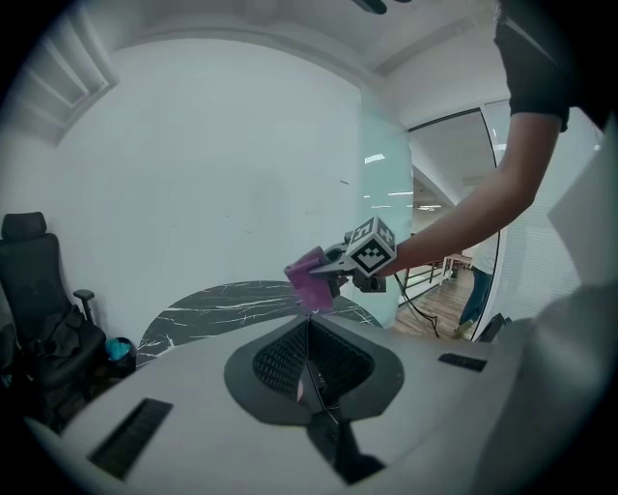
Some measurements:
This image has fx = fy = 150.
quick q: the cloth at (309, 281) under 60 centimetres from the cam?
yes
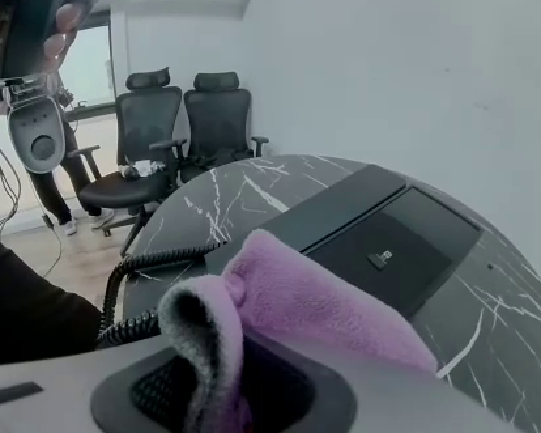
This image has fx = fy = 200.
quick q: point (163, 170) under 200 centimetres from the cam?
yes
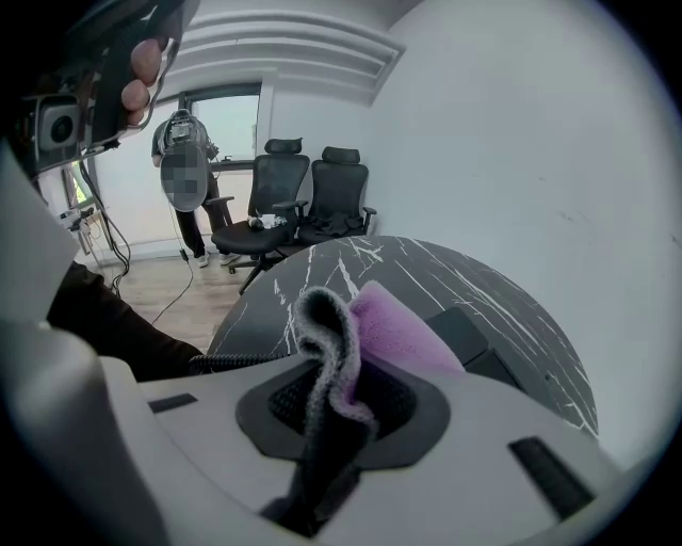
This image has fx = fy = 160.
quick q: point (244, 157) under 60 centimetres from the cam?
no
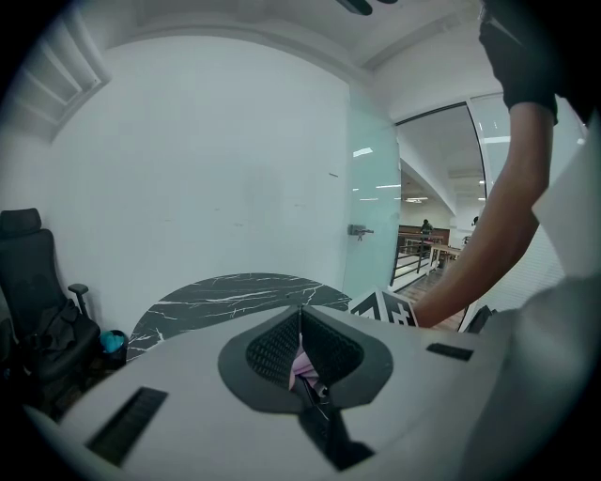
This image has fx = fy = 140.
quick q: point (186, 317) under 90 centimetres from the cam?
yes
